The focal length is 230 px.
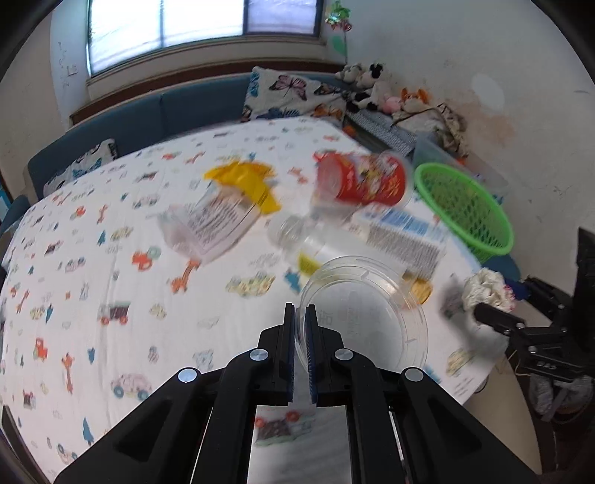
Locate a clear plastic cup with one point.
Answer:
[366,317]

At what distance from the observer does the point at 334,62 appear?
1292 millimetres

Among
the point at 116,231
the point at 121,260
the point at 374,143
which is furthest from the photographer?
the point at 374,143

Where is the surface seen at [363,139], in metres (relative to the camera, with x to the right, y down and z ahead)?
(0.393, -0.677, 1.206)

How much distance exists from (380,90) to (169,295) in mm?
1419

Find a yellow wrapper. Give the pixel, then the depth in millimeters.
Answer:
[245, 184], 262 millimeters

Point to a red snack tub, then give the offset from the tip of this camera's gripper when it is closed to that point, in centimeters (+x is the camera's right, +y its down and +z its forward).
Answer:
(362,181), offset (7.6, -11.8, 11.8)

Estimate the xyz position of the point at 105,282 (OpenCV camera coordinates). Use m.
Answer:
(-0.247, 0.037, 0.217)

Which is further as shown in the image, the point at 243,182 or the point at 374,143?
the point at 374,143

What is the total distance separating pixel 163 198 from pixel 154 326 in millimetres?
217

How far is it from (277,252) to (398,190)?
0.578ft

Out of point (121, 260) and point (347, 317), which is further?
point (121, 260)

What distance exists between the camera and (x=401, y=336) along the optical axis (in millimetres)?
139

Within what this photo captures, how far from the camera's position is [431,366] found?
0.186 meters

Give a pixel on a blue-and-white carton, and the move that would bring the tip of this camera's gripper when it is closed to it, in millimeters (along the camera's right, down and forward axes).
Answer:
(405, 236), offset (110, -52, 85)

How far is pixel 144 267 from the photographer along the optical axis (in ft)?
0.779

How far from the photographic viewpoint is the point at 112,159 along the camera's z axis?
2.731 ft

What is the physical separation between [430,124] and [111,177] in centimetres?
125.5

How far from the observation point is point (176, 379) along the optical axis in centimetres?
6.1

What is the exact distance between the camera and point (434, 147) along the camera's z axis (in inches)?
28.06

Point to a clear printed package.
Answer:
(208, 227)

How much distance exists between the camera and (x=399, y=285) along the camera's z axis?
0.147 metres

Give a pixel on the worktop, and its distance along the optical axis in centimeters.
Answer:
(111, 260), 23.9 centimeters
